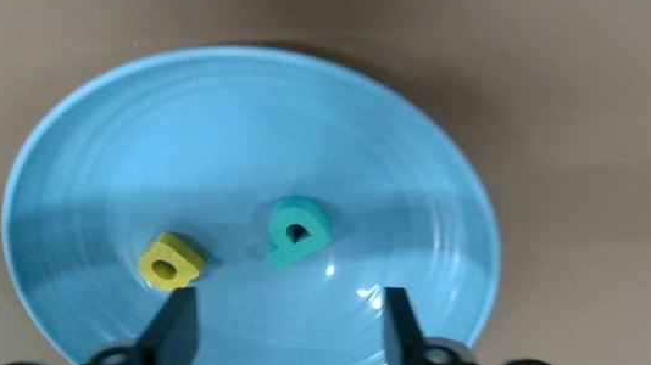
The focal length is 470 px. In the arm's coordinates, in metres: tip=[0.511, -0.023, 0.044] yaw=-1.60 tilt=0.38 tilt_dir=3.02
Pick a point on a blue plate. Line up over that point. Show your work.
Blue plate: pixel (184, 142)
Going straight down, the gripper lands at: (297, 243)
Offset right in the picture ≈ -0.042 m
Offset up in the picture ≈ 0.043 m
Picture right, in the arm's axes = (cos(yaw), sin(yaw)) = (cos(-1.60), sin(-1.60)) = (-0.029, -1.000)
Picture up, in the arm's axes = (-sin(yaw), cos(yaw)) = (1.000, -0.029)
Move = offset right × picture right + offset up × picture up = -0.042 × (-0.029, -1.000) + 0.043 × (1.000, -0.029) = (0.044, 0.041) m
Target = tip + move = (0.511, -0.023) + (0.044, 0.041) = (0.555, 0.018) m
Length of the move = √(0.044² + 0.041²) = 0.060 m
Lined up before the move (within 0.02 m)? 0.060 ≥ 0.02, so no
